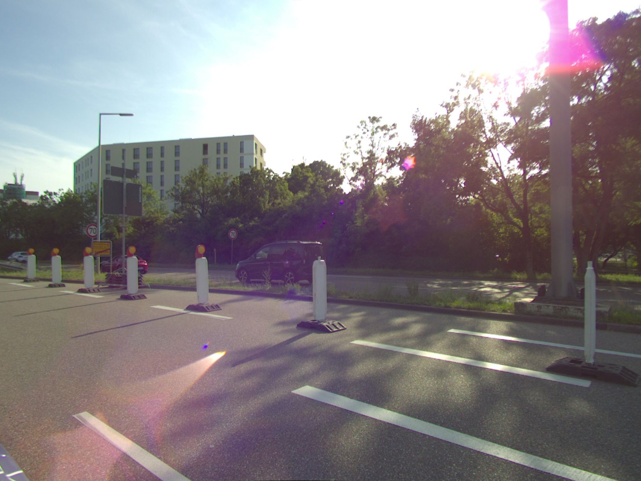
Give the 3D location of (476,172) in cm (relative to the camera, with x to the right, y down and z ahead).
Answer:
(923, -390, 2417)

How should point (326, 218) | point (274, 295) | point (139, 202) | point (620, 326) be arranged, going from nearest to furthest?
point (620, 326) → point (274, 295) → point (139, 202) → point (326, 218)

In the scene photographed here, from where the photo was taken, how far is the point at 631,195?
1645cm

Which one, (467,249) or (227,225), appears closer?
(467,249)

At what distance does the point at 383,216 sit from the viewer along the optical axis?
96.5 ft

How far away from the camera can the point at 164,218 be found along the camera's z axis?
1680 inches

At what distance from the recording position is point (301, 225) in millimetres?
31422

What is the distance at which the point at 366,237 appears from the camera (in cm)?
3136

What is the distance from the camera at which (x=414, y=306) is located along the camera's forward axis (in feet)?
29.5

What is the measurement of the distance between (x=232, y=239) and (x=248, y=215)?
7774 millimetres

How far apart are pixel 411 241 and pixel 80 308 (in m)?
22.5

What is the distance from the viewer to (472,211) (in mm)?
25108

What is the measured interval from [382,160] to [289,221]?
39.7ft

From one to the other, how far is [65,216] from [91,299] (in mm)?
43950

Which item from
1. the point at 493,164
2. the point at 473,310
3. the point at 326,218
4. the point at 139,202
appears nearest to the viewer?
the point at 473,310

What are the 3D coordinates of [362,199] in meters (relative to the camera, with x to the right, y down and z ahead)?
(3.49, -3.32, 33.39)

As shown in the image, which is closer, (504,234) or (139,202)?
(139,202)

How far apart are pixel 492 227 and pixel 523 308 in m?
21.3

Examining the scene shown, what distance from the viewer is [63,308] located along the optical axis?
9.68 m

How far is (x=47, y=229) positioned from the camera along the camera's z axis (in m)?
55.0

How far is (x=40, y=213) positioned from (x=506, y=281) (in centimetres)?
6011

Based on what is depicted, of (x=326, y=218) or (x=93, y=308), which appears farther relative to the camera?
(x=326, y=218)

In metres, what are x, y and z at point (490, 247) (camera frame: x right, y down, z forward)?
(11.81, 0.44, 28.42)
